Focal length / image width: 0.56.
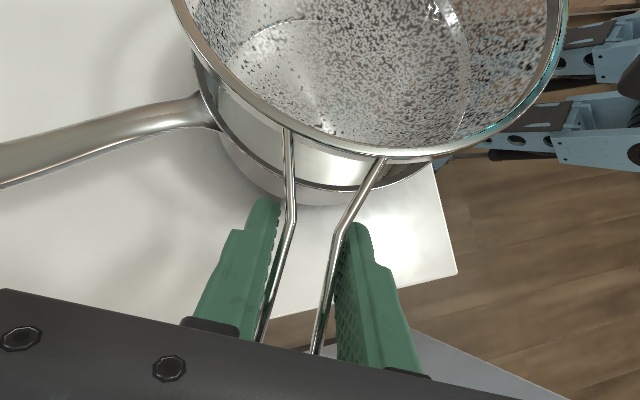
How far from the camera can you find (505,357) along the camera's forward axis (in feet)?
4.178

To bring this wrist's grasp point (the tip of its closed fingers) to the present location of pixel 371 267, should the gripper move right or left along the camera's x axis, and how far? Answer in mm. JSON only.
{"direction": "right", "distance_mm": 22}

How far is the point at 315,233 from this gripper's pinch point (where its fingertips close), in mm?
149

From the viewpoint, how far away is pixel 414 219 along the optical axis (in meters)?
0.317

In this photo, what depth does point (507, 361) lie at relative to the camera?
127.2 centimetres

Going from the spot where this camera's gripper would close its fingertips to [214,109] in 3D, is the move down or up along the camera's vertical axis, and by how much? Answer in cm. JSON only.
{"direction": "up", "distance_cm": 6.5}

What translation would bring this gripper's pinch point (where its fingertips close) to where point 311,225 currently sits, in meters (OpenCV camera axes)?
(-0.002, 0.008, 0.148)

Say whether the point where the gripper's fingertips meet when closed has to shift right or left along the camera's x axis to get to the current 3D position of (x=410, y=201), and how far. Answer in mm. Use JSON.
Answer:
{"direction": "right", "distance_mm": 85}

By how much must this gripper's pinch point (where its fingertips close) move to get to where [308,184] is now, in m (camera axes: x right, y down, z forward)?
(-0.001, -0.022, 0.059)

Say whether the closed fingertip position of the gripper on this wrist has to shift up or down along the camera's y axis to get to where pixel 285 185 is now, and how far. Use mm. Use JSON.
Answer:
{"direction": "up", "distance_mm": 18}

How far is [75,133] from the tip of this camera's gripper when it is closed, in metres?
0.142

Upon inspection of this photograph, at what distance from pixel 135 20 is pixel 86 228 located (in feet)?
0.569

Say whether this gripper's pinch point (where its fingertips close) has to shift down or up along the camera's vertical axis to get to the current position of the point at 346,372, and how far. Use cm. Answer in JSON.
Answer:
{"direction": "down", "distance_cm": 1.7}

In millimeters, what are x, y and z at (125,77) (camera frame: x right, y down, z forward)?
(-156, -98, 292)

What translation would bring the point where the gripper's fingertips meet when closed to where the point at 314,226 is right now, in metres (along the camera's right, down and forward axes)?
(0.001, 0.009, 0.149)

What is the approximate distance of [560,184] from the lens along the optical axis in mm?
1423

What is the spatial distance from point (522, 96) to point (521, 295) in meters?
1.386

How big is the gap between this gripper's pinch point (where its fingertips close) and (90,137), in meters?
0.135

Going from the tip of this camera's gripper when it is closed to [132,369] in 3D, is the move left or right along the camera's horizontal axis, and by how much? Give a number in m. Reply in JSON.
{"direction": "left", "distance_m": 0.022}

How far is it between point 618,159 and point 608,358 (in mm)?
1147
